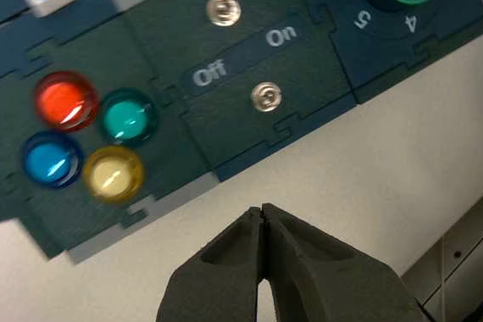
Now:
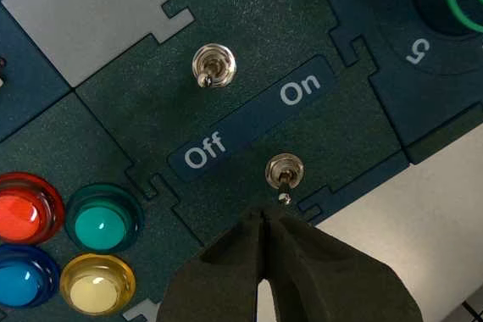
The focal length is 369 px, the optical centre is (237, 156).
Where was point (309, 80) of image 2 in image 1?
[288, 29]
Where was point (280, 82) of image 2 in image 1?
[268, 28]
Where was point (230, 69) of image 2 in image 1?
[234, 14]
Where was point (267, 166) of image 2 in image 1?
[254, 91]
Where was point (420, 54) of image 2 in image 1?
[364, 22]
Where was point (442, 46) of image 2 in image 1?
[379, 18]
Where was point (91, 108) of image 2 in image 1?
[133, 29]
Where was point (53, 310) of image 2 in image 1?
[73, 195]
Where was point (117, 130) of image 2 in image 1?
[148, 48]
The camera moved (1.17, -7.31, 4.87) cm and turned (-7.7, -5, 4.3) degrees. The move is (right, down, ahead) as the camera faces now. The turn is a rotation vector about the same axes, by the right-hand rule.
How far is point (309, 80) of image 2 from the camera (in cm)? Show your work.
In image 1: (288, 29)
Lens distortion: small
Corrected for the turn = (288, 29) rotated by (7.7, 5, -4.3) degrees = (313, -37)
Parallax in y = -37 − 80 = -117 px
Pixels from centre = -37 − 156 = -193 px
Depth = (focal length × move down − pixels from centre × move ahead) / parallax = (369 × (-7.31) − (-193) × 4.87) / (-117) = (-2697.39 − (-939.91)) / (-117) = -1757.48 / (-117) = 15.0 cm
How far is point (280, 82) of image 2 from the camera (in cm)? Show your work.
In image 1: (268, 28)
Lens distortion: small
Corrected for the turn = (268, 28) rotated by (7.7, 5, -4.3) degrees = (291, -36)
Parallax in y = -36 − 82 = -118 px
Pixels from centre = -36 − 156 = -192 px
Depth = (focal length × move down − pixels from centre × move ahead) / parallax = (369 × (-7.31) − (-192) × 4.87) / (-118) = (-2697.39 − (-935.04)) / (-118) = -1762.35 / (-118) = 14.9 cm
